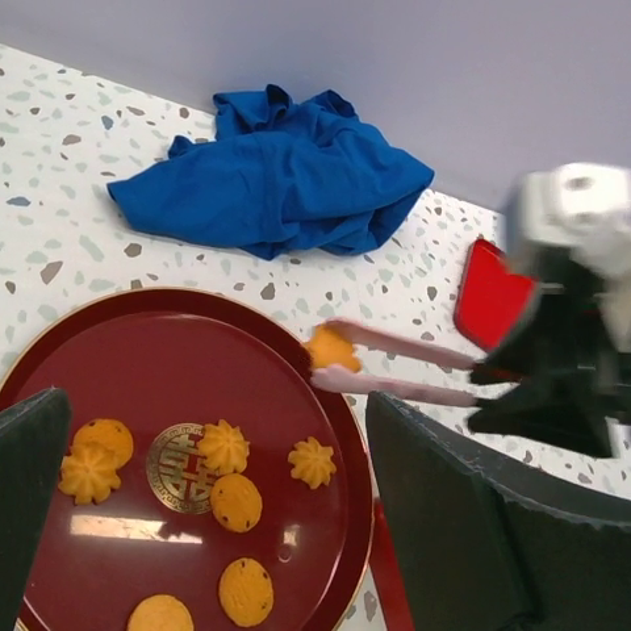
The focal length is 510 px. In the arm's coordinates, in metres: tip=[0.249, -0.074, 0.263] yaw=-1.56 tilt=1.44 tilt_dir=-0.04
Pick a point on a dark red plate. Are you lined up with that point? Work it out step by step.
Dark red plate: pixel (167, 362)
Spot straight below the gripper: (95, 548)
Offset right in the image ≈ 0.038 m
Offset up in the image ≈ 0.150 m
Image right, in the arm's axes = (cos(yaw), sin(yaw)) = (cos(-1.56), sin(-1.56)) = (0.011, -1.000)
Image up, in the arm's axes = (-sin(yaw), cos(yaw)) = (1.000, 0.011)
Move = offset right × image right + offset up × image up = 0.038 × (0.011, -1.000) + 0.150 × (1.000, 0.011) = (0.150, -0.036) m
Goal = tip + move = (0.249, -0.074) + (0.150, -0.036) = (0.399, -0.110) m
Length of the move = √(0.150² + (-0.036)²) = 0.154 m
Lined up (within 0.02 m)? 0.154 ≥ 0.02, so no
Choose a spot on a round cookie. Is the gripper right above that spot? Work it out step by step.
Round cookie: pixel (246, 592)
Spot straight below the gripper: (95, 548)
Offset right in the image ≈ 0.107 m
Offset up in the image ≈ -0.023 m
Image right, in the arm's axes = (cos(yaw), sin(yaw)) = (cos(-1.56), sin(-1.56)) = (0.011, -1.000)
Image up, in the arm's axes = (-sin(yaw), cos(yaw)) = (1.000, 0.011)
Move = offset right × image right + offset up × image up = 0.107 × (0.011, -1.000) + (-0.023) × (1.000, 0.011) = (-0.022, -0.107) m
Goal = tip + move = (0.249, -0.074) + (-0.022, -0.107) = (0.227, -0.181) m
Length of the move = √((-0.022)² + (-0.107)²) = 0.109 m
Lined up (within 0.02 m)? 0.109 ≥ 0.02, so no
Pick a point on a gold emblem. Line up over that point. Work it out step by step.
Gold emblem: pixel (179, 476)
Spot straight below the gripper: (95, 548)
Offset right in the image ≈ 0.055 m
Offset up in the image ≈ 0.054 m
Image right, in the arm's axes = (cos(yaw), sin(yaw)) = (cos(-1.56), sin(-1.56)) = (0.011, -1.000)
Image up, in the arm's axes = (-sin(yaw), cos(yaw)) = (1.000, 0.011)
Move = offset right × image right + offset up × image up = 0.055 × (0.011, -1.000) + 0.054 × (1.000, 0.011) = (0.055, -0.054) m
Goal = tip + move = (0.249, -0.074) + (0.055, -0.054) = (0.304, -0.128) m
Length of the move = √(0.055² + (-0.054)²) = 0.077 m
Already lined up (within 0.02 m)? 0.077 ≥ 0.02, so no
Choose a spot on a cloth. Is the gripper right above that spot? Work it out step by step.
Cloth: pixel (305, 176)
Spot straight below the gripper: (95, 548)
Offset right in the image ≈ 0.144 m
Offset up in the image ≈ 0.341 m
Image right, in the arm's axes = (cos(yaw), sin(yaw)) = (cos(-1.56), sin(-1.56)) = (0.011, -1.000)
Image up, in the arm's axes = (-sin(yaw), cos(yaw)) = (1.000, 0.011)
Move = offset right × image right + offset up × image up = 0.144 × (0.011, -1.000) + 0.341 × (1.000, 0.011) = (0.343, -0.140) m
Goal = tip + move = (0.249, -0.074) + (0.343, -0.140) = (0.592, -0.214) m
Length of the move = √(0.343² + (-0.140)²) = 0.370 m
Lined up (within 0.02 m)? 0.370 ≥ 0.02, so no
